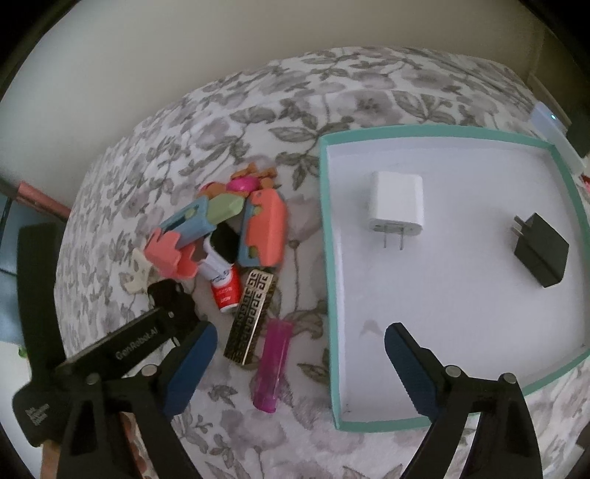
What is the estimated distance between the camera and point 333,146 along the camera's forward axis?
187mm

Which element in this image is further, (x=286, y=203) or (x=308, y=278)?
(x=286, y=203)

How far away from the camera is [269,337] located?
0.171m

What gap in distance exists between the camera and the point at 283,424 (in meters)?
0.156

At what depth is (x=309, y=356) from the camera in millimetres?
167

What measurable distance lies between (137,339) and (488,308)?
0.779 ft

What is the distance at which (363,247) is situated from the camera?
0.173 metres

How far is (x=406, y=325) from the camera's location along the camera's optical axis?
5.88 inches

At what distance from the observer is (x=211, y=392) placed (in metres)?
0.181

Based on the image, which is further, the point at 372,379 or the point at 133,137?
the point at 133,137

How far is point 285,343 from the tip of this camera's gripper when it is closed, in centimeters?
5.0

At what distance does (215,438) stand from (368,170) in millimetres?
302

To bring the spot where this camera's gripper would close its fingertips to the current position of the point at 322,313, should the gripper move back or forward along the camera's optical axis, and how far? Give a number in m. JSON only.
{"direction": "forward", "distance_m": 0.044}

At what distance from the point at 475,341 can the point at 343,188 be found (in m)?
0.170

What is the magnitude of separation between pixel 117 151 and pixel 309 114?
1.815 ft

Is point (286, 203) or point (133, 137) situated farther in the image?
point (133, 137)

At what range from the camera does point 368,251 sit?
0.171 meters

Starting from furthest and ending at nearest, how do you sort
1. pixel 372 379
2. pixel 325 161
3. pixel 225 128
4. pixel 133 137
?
pixel 133 137 > pixel 225 128 > pixel 325 161 > pixel 372 379

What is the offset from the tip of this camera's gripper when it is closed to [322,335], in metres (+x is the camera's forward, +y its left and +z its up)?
(0.039, -0.017, -0.022)

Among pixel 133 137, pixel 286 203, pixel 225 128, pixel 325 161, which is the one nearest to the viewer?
pixel 325 161

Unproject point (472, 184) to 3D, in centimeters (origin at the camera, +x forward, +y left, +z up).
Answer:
(15.4, -15.7, 6.8)

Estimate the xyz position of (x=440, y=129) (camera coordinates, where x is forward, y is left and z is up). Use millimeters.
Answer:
(150, -128, 118)

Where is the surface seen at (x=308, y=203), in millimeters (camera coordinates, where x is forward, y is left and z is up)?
(200, -9, 51)

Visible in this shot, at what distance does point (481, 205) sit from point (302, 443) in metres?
0.258

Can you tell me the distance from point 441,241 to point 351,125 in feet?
0.499

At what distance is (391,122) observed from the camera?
197mm

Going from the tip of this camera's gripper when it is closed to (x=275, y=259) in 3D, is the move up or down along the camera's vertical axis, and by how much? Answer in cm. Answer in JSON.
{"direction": "up", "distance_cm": 3.6}
